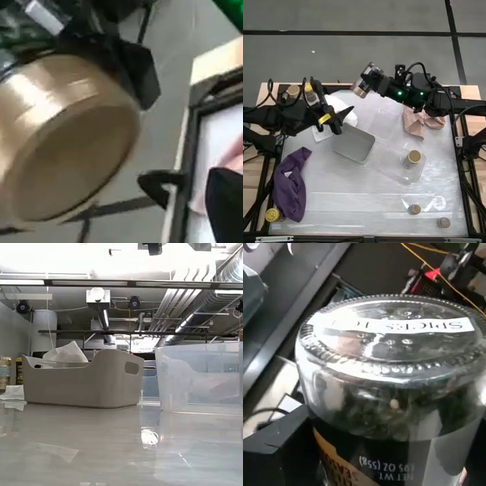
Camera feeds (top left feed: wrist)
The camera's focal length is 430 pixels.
- For the log: distance between pixel [108, 224] and pixel [170, 55]? I need it in m. Use a full sentence.
- Measured point to point, pixel [108, 224] and pixel [170, 55] are 1.27 m apart.
- Find the distance between pixel [172, 107] and the tan lid @ [57, 143]. I need it in m. Use a full sentence.
- Measured in 3D, the distance from pixel [172, 107] to the tan lid @ [57, 143] is 2.44 m.
- Which one is more in the foreground, the tan lid @ [57, 143] or pixel [15, 239]? Use a full sentence.
- Measured from the camera, the closer of the tan lid @ [57, 143] and pixel [15, 239] is the tan lid @ [57, 143].
